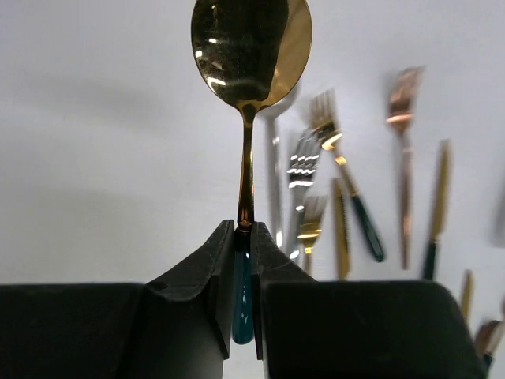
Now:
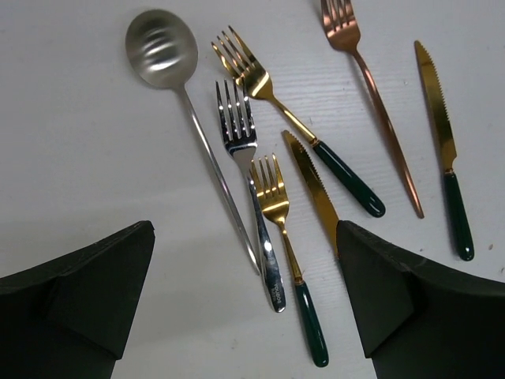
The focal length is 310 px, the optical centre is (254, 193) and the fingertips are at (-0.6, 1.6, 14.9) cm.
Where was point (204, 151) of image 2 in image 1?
[272, 175]
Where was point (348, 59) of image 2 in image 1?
[395, 138]
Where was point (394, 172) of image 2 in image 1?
[399, 231]
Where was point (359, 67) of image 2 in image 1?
[400, 146]
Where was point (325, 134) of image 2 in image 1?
[362, 190]
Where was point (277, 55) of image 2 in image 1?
[348, 119]
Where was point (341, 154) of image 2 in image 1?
[368, 208]
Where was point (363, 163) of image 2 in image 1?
[380, 218]
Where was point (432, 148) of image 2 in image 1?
[426, 221]
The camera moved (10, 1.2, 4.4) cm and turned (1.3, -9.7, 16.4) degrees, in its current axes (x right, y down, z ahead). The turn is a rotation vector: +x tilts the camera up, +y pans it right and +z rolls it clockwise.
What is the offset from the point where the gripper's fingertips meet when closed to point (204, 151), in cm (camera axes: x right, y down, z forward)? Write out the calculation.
Match in image 1: (272, 175)
Lens distortion: small
Corrected for the turn = (272, 175) rotated by (-1.3, 9.7, -16.4) degrees = (320, 170)
Shift in x = 320 − 204 = 116 px
Pixels from centre = 320 − 254 = 66 px
Depth = (focal length × move right − pixels from centre × move ahead) ÷ shift = (310 × 10 − 66 × 4.4) ÷ 116 = (3100 − 290.4) ÷ 116 = 2809.6 ÷ 116 = 24.2 cm
Right of the camera = (x − centre x) × depth ÷ focal length = (204 − 254) × 24.2 ÷ 310 = -3.9 cm
Down from the camera = (y − centre y) × depth ÷ focal length = (151 − 193) × 24.2 ÷ 310 = -3.3 cm
From the fingertips = (right, down, depth) − fingertips = (-3.9, -3.3, 24.2) − (-0.6, 1.6, 14.9) = (-3.3, -4.9, 9.3) cm
Between the fingers? no
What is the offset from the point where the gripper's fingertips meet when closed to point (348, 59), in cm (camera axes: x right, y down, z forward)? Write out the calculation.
Match in image 1: (395, 138)
Lens distortion: small
Corrected for the turn = (395, 138) rotated by (-1.3, 9.7, -16.4) degrees = (439, 92)
Shift in x = 439 − 348 = 91 px
Pixels from centre = 439 − 254 = 185 px
Depth = (focal length × move right − pixels from centre × move ahead) ÷ shift = (310 × 10 − 185 × 4.4) ÷ 91 = (3100 − 814) ÷ 91 = 2286 ÷ 91 = 25.1 cm
Right of the camera = (x − centre x) × depth ÷ focal length = (348 − 254) × 25.1 ÷ 310 = 7.6 cm
Down from the camera = (y − centre y) × depth ÷ focal length = (59 − 193) × 25.1 ÷ 310 = -10.8 cm
From the fingertips = (right, down, depth) − fingertips = (7.6, -10.8, 25.1) − (-0.6, 1.6, 14.9) = (8.2, -12.4, 10.2) cm
Between the fingers? no
